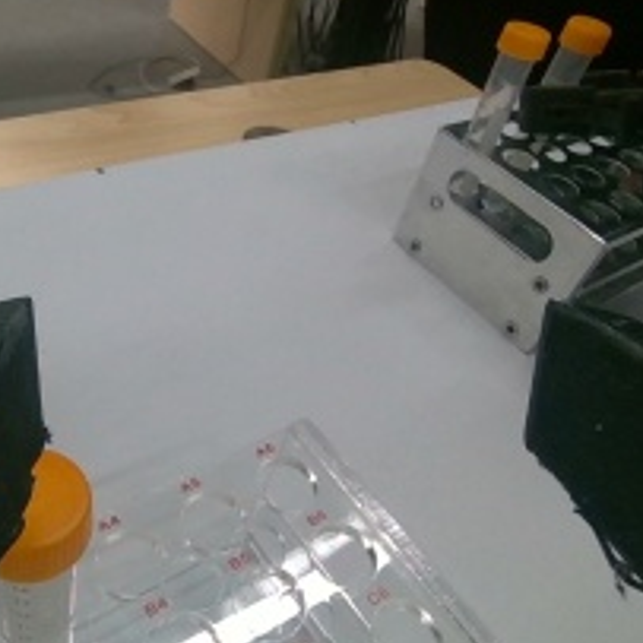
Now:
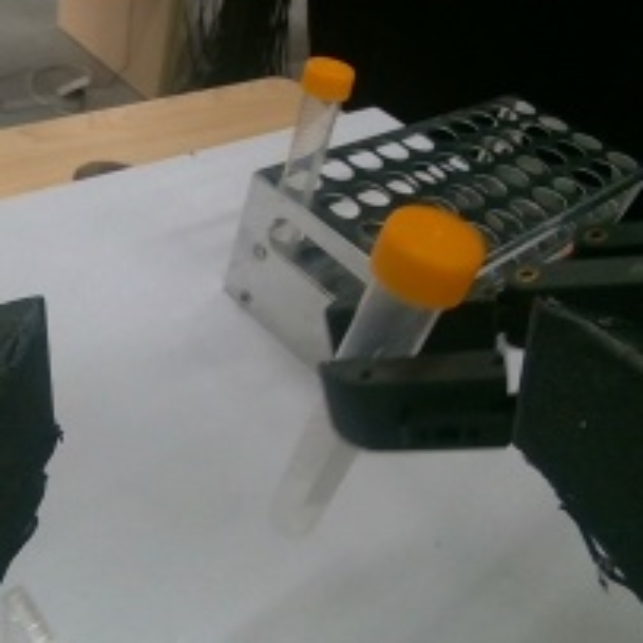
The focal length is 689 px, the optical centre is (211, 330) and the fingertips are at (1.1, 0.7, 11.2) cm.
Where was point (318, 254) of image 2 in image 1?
[495, 205]
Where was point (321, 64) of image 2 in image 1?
[520, 28]
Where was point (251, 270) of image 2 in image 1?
[425, 220]
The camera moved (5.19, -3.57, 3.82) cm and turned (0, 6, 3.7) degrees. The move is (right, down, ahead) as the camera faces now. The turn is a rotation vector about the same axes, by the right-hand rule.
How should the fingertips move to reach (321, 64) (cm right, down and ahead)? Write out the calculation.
Same point in image 1: (520, 28)
Lens distortion: small
With the camera's turn undone = (520, 28) rotated by (0, -6, -3.7) degrees = (418, 23)
Parallax in x = 418 − 321 = 97 px
Pixels from centre = 418 − 211 = 207 px
Depth = (focal length × move right − pixels from centre × move ahead) / parallax = (689 × 5.19 − 207 × 3.82) / 97 = (3575.91 − 790.74) / 97 = 2785.17 / 97 = 28.7 cm
Right of the camera = (x − centre x) × depth / focal length = (321 − 211) × 28.7 / 689 = 4.6 cm
Down from the camera = (y − centre y) × depth / focal length = (64 − 330) × 28.7 / 689 = -11.1 cm
Offset = (right, down, depth) − fingertips = (4.6, -11.1, 28.7) − (1.1, 0.7, 11.2) = (3.5, -11.8, 17.5) cm
Would closing now pinch that exact spot? no
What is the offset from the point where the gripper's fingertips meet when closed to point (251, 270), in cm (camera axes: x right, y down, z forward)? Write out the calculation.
Same point in image 1: (425, 220)
Lens distortion: small
With the camera's turn undone = (425, 220) rotated by (0, -6, -3.7) degrees = (341, 212)
Parallax in x = 341 − 251 = 90 px
Pixels from centre = 341 − 211 = 130 px
Depth = (focal length × move right − pixels from centre × move ahead) / parallax = (689 × 5.19 − 130 × 3.82) / 90 = (3575.91 − 496.6) / 90 = 3079.31 / 90 = 34.2 cm
Right of the camera = (x − centre x) × depth / focal length = (251 − 211) × 34.2 / 689 = 2.0 cm
Down from the camera = (y − centre y) × depth / focal length = (270 − 330) × 34.2 / 689 = -3.0 cm
Offset = (right, down, depth) − fingertips = (2.0, -3.0, 34.2) − (1.1, 0.7, 11.2) = (0.9, -3.7, 23.0) cm
Would closing now pinch that exact spot? no
